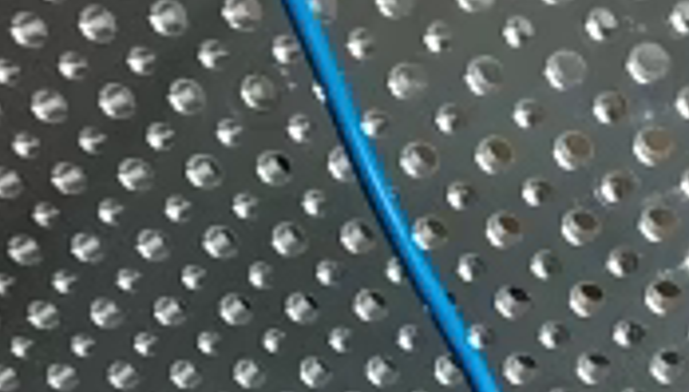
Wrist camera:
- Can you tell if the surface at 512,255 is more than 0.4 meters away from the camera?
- no
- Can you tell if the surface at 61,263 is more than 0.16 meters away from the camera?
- yes
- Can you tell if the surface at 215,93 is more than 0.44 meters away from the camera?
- no
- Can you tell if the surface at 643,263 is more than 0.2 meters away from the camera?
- yes
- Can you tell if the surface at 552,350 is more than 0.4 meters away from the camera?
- no
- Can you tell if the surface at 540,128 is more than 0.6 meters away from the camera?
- no
